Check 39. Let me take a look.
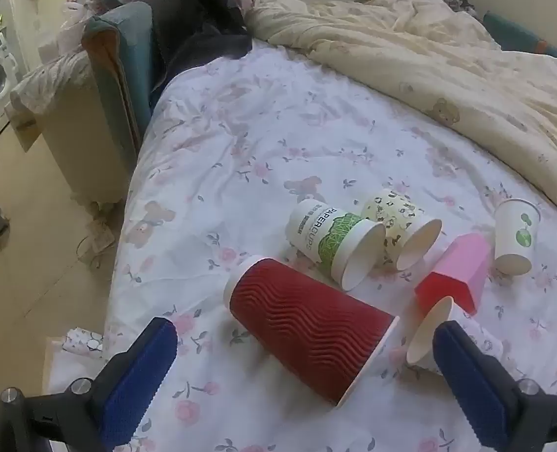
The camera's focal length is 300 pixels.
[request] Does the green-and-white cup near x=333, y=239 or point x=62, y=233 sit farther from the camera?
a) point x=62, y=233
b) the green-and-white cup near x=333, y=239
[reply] a) point x=62, y=233
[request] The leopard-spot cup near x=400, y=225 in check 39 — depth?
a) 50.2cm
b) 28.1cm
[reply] b) 28.1cm
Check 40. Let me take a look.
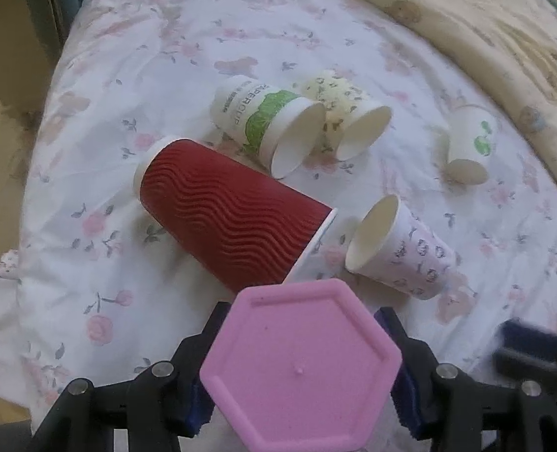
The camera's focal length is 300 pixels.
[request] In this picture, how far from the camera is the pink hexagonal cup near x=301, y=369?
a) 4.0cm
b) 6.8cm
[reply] b) 6.8cm
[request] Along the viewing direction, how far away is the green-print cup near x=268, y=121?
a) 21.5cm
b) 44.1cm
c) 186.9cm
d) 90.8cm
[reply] a) 21.5cm
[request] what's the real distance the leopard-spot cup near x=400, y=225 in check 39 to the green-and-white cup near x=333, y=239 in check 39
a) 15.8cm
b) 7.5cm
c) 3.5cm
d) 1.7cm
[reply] b) 7.5cm
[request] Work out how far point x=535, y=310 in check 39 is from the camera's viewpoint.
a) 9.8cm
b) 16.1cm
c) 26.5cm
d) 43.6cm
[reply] c) 26.5cm
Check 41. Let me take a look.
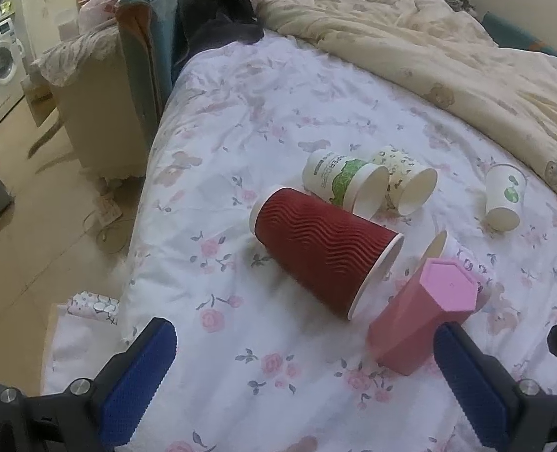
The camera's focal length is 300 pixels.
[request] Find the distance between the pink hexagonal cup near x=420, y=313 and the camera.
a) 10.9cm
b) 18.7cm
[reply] b) 18.7cm
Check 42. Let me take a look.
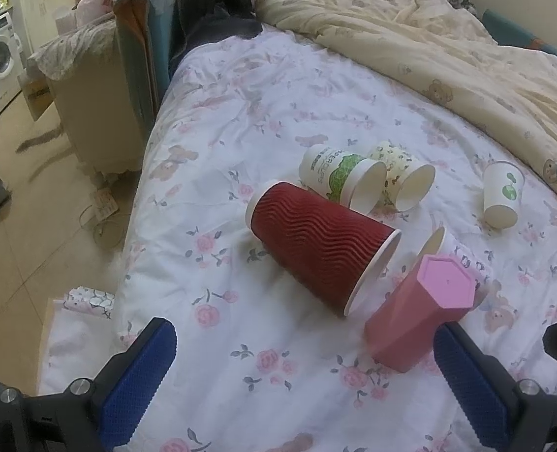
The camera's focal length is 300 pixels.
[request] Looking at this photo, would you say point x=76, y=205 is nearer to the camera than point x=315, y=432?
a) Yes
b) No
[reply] b) No
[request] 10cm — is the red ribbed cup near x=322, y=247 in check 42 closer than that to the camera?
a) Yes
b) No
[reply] b) No
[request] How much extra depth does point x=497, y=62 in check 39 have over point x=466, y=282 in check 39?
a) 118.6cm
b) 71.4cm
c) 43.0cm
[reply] c) 43.0cm
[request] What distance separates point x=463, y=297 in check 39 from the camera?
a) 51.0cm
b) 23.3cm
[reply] b) 23.3cm
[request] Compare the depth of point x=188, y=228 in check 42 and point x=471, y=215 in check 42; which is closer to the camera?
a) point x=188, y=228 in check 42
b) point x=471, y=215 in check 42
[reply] a) point x=188, y=228 in check 42
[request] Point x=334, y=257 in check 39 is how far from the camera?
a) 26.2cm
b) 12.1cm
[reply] a) 26.2cm
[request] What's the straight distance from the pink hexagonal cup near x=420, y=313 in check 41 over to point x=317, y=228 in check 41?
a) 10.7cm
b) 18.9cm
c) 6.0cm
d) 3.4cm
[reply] a) 10.7cm
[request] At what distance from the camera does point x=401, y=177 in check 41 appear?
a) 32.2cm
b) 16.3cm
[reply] a) 32.2cm
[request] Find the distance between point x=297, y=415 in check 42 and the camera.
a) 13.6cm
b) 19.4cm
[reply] b) 19.4cm
